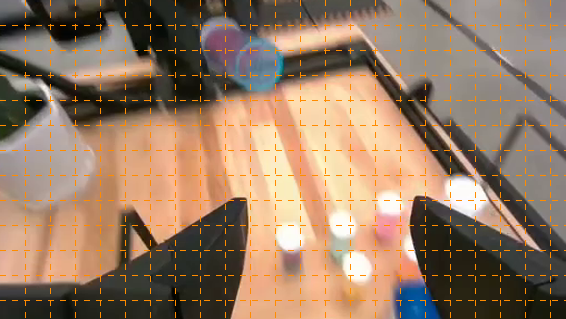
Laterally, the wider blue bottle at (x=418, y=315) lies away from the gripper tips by 86 mm right.
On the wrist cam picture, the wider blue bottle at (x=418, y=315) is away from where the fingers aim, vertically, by 168 mm down.
